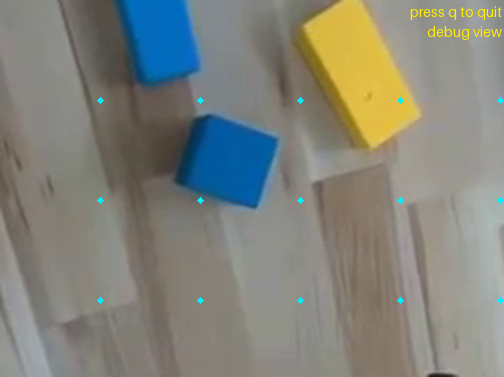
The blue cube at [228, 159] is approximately 3.6 cm in width.
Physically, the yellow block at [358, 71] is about 6.1 cm in length.
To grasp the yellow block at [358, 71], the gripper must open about 3.3 cm.
